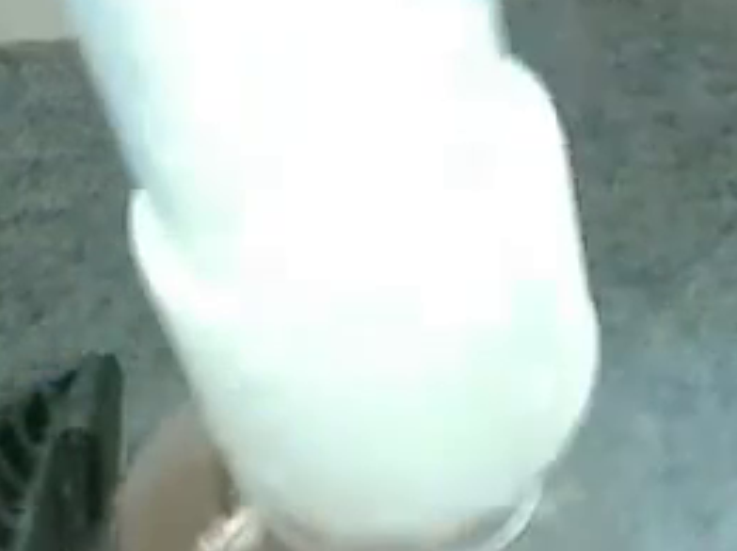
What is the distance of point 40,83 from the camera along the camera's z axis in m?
0.268

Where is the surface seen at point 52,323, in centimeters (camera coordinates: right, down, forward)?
(-5.5, 0.9, 22.1)

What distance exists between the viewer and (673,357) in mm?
231

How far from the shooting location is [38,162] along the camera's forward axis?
0.819 ft

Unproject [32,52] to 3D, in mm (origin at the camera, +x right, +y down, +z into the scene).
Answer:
(-75, -49, 275)

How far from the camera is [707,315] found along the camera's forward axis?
240mm

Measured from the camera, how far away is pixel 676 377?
0.228 metres

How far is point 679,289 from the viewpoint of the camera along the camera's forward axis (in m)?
0.243

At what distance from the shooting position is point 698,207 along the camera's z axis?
10.24 inches

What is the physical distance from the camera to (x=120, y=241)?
0.237 metres

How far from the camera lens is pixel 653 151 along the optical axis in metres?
0.271
